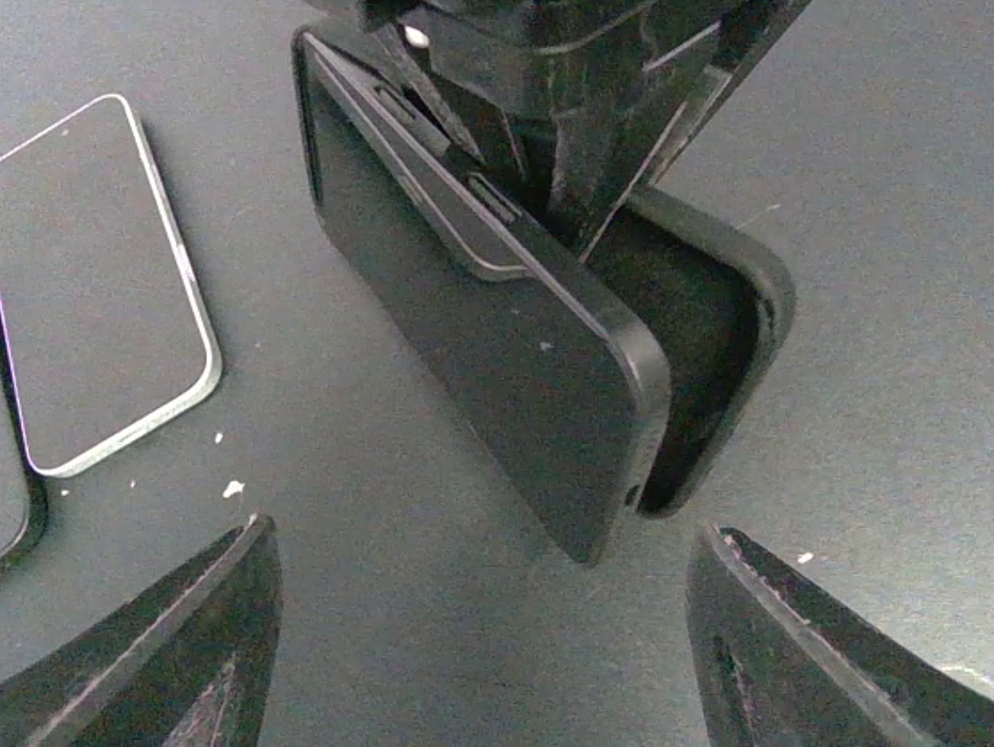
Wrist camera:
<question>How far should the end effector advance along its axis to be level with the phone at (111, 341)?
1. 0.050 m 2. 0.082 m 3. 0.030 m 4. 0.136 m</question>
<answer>4</answer>
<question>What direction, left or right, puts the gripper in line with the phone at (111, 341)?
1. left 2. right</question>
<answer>1</answer>
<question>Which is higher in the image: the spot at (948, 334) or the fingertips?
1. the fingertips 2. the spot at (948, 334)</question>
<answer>2</answer>
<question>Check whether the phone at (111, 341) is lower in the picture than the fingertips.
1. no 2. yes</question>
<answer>1</answer>
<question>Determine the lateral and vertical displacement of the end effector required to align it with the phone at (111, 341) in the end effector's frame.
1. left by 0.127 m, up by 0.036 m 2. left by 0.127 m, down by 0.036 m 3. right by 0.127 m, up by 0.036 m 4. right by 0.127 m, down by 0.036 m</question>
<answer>2</answer>
